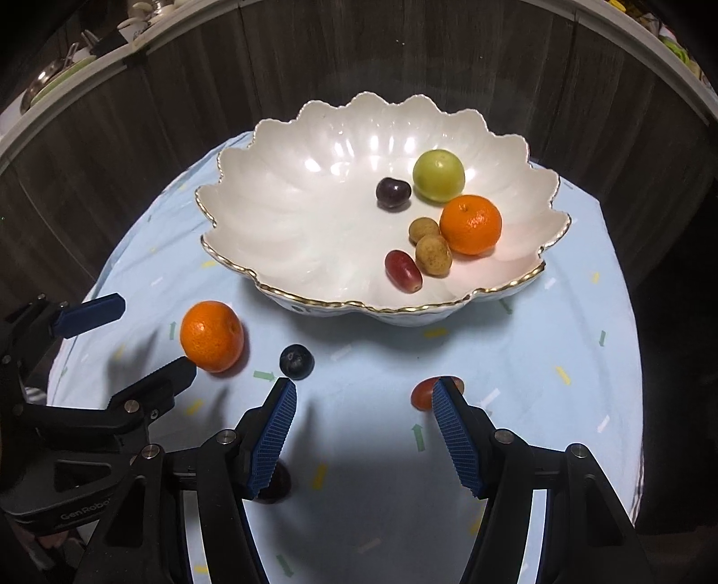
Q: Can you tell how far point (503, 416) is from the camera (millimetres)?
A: 143 millimetres
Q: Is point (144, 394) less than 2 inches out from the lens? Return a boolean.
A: false
